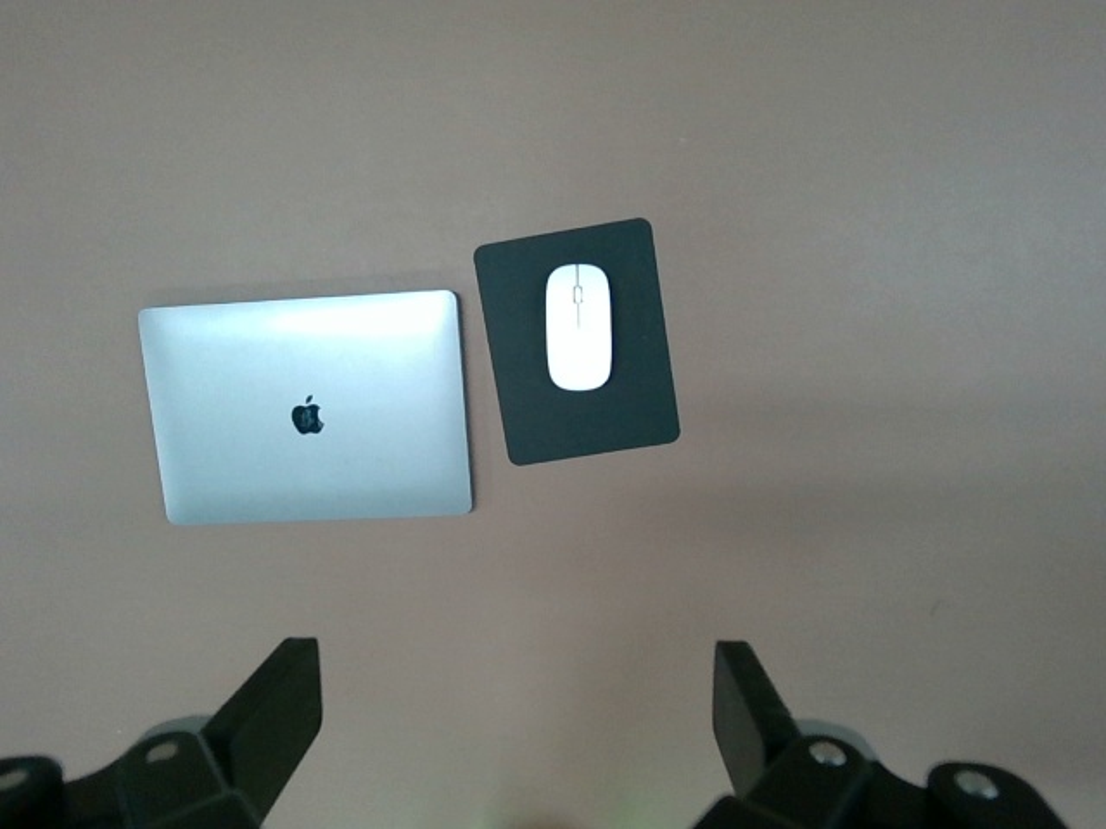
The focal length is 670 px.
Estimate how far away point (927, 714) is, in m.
0.67
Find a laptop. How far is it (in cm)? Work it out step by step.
Location: (301, 410)
Edge pixels: (153, 420), (464, 401)
Apparent size = √((464 - 153)² + (420 - 401)²) = 312 px
Physical size ≈ 30.3 cm
Distance = focal length · physical size / apparent size = 670 · 30.3 / 312 = 65.1 cm
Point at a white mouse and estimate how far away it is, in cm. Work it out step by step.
Location: (578, 289)
Edge pixels: (578, 265), (578, 391)
Apparent size = 391 - 265 = 126 px
Physical size ≈ 11.3 cm
Distance = focal length · physical size / apparent size = 670 · 11.3 / 126 = 60.1 cm
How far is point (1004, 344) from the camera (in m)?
0.61
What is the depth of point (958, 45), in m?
0.57
